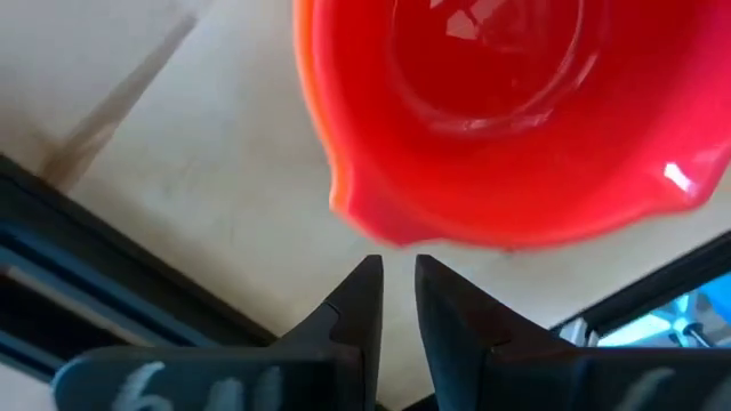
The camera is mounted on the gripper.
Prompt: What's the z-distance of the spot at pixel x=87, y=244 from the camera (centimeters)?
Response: Somewhere near 14.1 centimeters.

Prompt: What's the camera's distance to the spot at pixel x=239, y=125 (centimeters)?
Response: Looks like 12.6 centimeters.

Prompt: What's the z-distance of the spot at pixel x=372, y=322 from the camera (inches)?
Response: Depth: 2.6 inches.

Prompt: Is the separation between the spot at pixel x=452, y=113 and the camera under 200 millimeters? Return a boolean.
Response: True

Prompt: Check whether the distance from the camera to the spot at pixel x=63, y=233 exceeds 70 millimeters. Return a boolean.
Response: True

